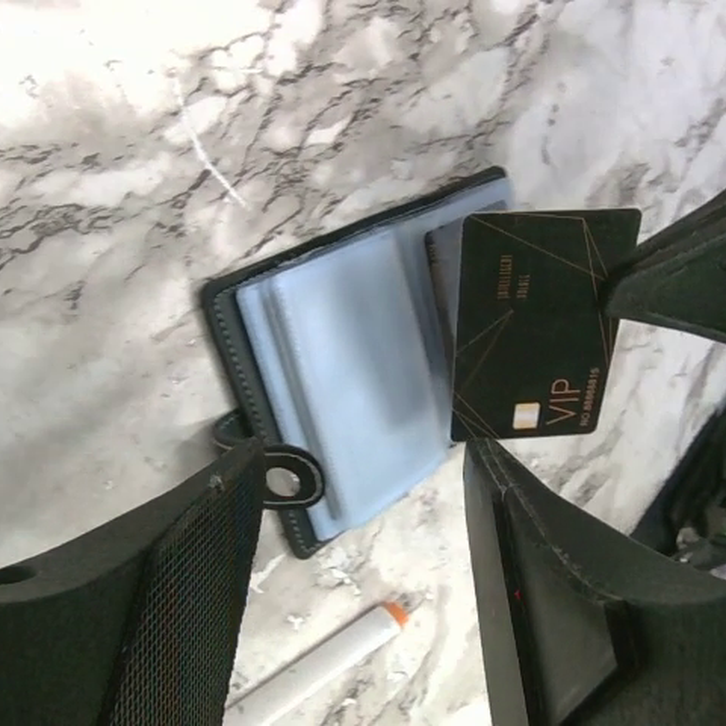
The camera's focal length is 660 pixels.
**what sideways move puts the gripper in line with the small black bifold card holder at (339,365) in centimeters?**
Left 1.2 centimeters

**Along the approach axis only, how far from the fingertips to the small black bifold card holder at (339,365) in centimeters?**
Roughly 6.5 centimeters

